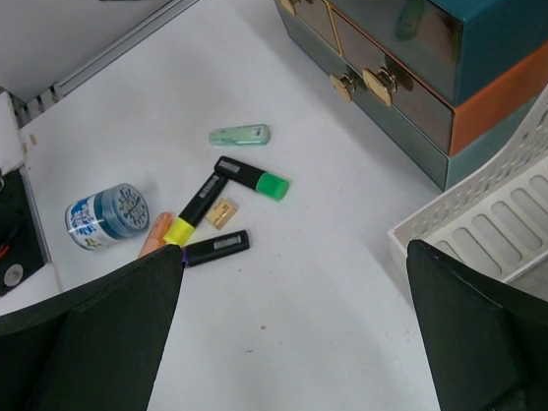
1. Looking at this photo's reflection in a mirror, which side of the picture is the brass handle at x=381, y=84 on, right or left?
left
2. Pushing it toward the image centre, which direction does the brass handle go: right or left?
left
